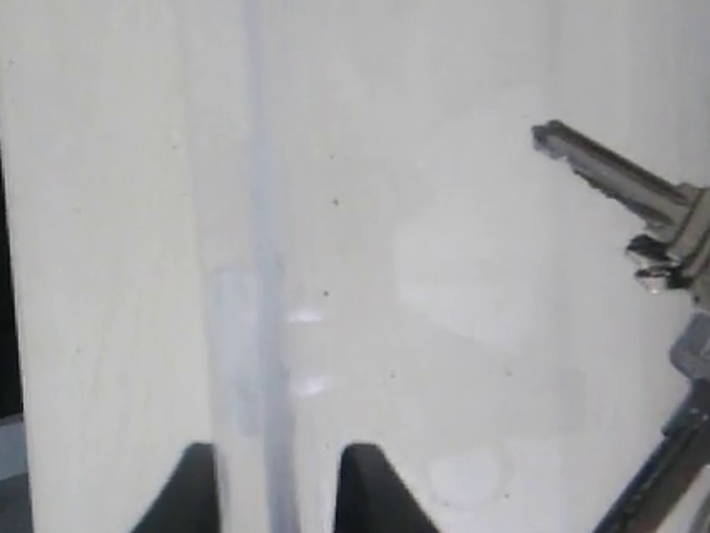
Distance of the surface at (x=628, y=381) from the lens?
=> 250 mm
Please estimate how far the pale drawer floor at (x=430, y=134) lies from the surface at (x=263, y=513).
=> 125 mm
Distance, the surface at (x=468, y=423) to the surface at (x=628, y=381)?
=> 48 mm
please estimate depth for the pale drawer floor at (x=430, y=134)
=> 243 mm
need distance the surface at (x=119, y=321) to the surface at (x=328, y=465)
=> 77 mm
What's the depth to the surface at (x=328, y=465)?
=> 250 mm
